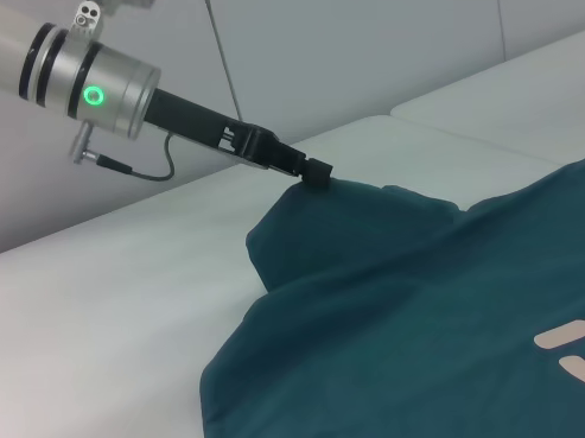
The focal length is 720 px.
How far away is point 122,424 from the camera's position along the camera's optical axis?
1.516 feet

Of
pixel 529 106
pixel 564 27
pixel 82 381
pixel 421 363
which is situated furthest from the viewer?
pixel 564 27

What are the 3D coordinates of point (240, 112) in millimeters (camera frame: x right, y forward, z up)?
(-64, 879, 131)

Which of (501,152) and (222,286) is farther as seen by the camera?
(501,152)

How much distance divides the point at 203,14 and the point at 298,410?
1.781 feet

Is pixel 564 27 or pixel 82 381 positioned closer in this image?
pixel 82 381

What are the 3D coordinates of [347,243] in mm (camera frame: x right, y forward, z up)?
(41, 534, -19)

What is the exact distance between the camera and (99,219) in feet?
2.684

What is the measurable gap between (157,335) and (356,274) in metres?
0.159

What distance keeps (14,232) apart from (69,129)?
0.130 metres

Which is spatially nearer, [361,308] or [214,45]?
[361,308]

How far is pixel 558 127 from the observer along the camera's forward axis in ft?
2.353

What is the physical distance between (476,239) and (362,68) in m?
0.431

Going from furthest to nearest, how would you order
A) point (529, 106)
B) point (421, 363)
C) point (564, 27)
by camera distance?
point (564, 27) > point (529, 106) > point (421, 363)

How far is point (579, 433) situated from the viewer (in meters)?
0.349

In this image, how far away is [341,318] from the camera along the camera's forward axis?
0.486 m

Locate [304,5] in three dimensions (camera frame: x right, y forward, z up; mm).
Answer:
(14, 864, 259)

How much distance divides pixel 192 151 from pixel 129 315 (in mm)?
322

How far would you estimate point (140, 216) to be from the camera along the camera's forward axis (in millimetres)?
790

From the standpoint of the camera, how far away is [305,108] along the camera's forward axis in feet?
2.979

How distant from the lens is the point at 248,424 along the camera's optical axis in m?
0.418

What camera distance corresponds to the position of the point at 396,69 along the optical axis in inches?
36.88

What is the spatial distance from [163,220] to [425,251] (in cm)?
33.1
